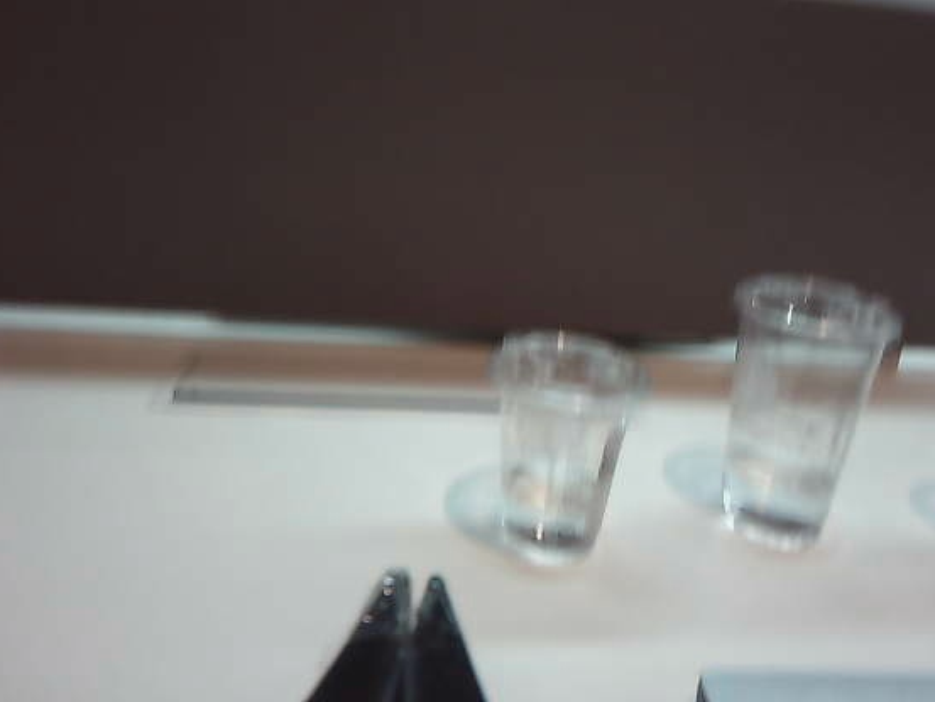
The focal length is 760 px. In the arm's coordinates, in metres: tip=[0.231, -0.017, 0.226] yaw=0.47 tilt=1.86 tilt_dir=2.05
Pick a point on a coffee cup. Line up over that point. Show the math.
Coffee cup: pixel (560, 440)
Going straight down, the gripper lands: below the image
Offset right in the image ~ 0.057 m
Offset up in the image ~ 0.323 m
Image right, in the arm's axes = (cos(yaw), sin(yaw)) = (cos(0.47), sin(0.47)) = (0.892, 0.453)
Image up, in the arm's axes = (-sin(yaw), cos(yaw)) = (-0.453, 0.892)
Move = offset right * image right + offset up * image up = 0.057 * (0.892, 0.453) + 0.323 * (-0.453, 0.892) = (-0.095, 0.314) m
Goal = tip + move = (0.231, -0.017) + (-0.095, 0.314) = (0.136, 0.297) m
Distance to move = sqrt((-0.095)**2 + 0.314**2) = 0.328 m
Already lined up (within 0.02 m)? 0.328 >= 0.02, so no
